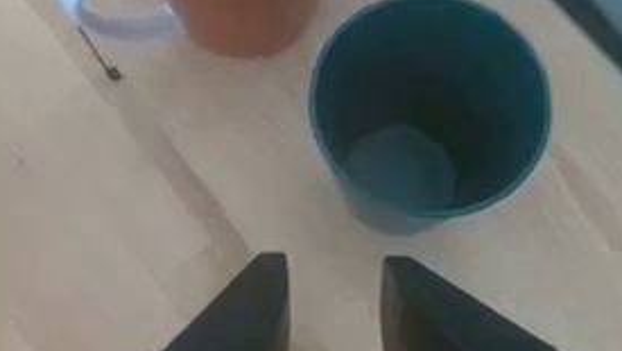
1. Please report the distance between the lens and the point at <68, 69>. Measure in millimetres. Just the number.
546
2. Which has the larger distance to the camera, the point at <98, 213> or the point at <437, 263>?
point at <98, 213>
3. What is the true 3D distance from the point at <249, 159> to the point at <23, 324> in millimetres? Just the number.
232
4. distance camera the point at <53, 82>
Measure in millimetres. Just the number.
543
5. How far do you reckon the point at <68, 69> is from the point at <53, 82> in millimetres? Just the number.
16
